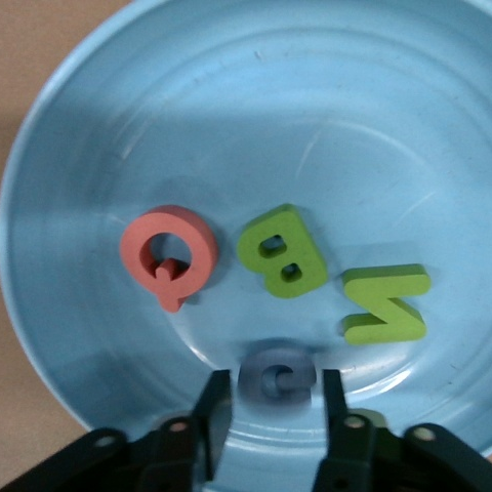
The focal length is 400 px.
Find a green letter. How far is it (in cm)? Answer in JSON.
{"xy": [277, 248], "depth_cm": 14.1}
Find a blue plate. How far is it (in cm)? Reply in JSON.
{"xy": [429, 137], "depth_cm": 12.9}
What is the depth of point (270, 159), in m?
0.132
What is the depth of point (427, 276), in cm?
14.1
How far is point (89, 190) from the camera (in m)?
0.131
